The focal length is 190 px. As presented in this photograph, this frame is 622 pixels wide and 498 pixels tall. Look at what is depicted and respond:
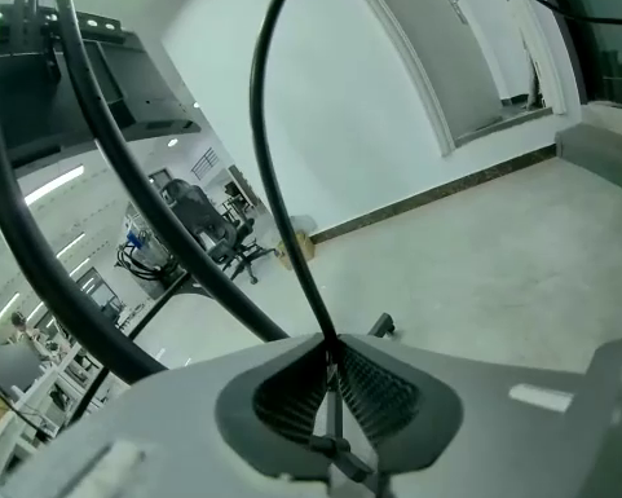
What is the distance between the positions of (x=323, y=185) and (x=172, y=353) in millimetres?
1981

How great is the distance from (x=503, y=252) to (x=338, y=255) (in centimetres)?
96.1

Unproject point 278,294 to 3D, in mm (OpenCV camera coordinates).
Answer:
(-231, 321, 1366)

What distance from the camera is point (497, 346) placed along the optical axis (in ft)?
1.264

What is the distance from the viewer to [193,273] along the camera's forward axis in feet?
1.061

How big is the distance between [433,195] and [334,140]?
0.768m

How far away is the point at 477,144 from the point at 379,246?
3.000 ft

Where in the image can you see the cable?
[265,171]

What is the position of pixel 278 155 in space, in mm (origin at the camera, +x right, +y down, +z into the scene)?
(-239, -665, 1308)

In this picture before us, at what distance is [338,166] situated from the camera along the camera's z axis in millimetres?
1236

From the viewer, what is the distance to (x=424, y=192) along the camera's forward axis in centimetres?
115.4

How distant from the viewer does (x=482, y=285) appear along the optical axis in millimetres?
553

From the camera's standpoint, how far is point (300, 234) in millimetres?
1560

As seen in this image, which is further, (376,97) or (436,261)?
(376,97)

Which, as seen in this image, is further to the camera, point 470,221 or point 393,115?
point 393,115

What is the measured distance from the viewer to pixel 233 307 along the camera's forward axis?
36.2cm

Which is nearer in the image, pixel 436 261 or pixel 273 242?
pixel 436 261

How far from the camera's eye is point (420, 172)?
1093mm
